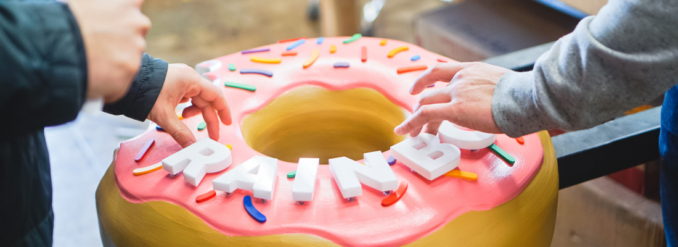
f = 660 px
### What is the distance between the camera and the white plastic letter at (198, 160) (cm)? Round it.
The white plastic letter at (198, 160) sits about 89cm away.

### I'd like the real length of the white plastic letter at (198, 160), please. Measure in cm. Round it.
around 9cm

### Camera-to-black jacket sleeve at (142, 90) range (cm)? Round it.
About 90cm.

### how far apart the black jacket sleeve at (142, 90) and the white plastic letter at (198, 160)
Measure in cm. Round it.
Roughly 12cm in a straight line.

